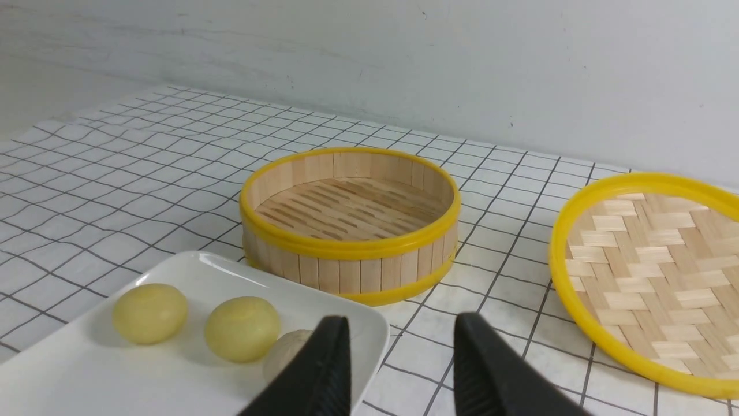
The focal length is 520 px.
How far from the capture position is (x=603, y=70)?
70.4 cm

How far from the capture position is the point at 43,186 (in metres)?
0.694

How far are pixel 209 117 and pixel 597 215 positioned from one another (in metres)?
0.706

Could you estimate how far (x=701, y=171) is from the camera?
0.709m

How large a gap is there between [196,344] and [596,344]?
12.85 inches

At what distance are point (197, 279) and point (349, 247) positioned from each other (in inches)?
6.02

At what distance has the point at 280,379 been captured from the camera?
0.087 metres

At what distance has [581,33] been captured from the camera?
696 millimetres

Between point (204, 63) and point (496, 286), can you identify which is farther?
point (204, 63)

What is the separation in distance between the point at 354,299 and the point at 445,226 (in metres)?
0.107

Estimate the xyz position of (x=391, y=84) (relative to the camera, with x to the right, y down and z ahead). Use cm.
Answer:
(1.8, -22.1, 87.2)

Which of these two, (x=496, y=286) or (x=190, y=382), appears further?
(x=496, y=286)

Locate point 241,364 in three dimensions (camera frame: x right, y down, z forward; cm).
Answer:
(-10.7, 11.3, 40.2)

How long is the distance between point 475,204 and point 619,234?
0.193m

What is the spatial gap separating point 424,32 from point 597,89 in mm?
265

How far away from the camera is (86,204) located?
0.649 metres

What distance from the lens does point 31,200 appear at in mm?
659

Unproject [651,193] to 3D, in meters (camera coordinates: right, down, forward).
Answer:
(0.268, -0.023, 0.521)

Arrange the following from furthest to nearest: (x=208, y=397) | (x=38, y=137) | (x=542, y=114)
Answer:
1. (x=38, y=137)
2. (x=542, y=114)
3. (x=208, y=397)

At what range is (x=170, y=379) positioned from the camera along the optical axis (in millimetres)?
390

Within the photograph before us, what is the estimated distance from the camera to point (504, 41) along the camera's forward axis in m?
0.747

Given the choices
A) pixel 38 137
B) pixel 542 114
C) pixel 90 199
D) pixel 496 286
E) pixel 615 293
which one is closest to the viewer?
pixel 615 293

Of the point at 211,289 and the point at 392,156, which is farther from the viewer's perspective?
the point at 392,156
